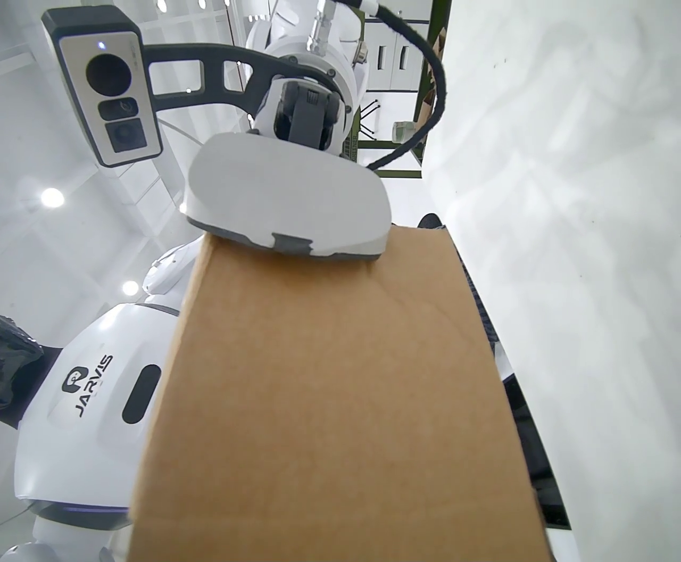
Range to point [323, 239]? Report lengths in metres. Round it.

~0.06 metres.

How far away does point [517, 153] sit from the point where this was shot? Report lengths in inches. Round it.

~10 inches.

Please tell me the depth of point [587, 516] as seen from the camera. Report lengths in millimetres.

~173 millimetres.

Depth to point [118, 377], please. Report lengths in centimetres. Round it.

~28 centimetres.

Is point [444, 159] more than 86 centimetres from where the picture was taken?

No.

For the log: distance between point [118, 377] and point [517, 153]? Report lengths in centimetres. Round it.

~52 centimetres.

